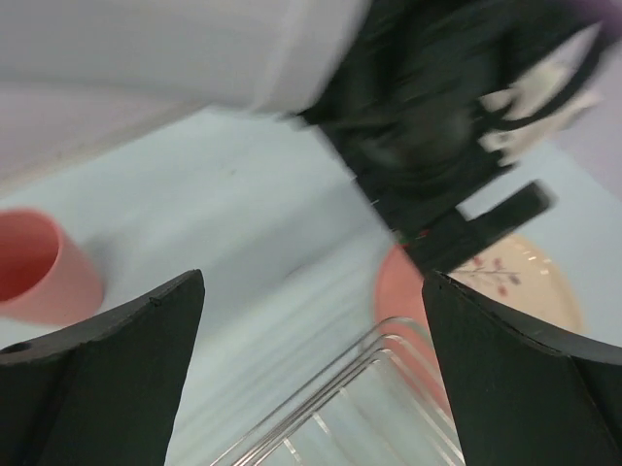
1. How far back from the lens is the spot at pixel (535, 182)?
About 25.2 cm
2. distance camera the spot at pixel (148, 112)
About 46.4 cm
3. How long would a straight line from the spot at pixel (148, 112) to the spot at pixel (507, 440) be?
About 49.6 cm
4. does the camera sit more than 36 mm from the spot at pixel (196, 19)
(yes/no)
Yes
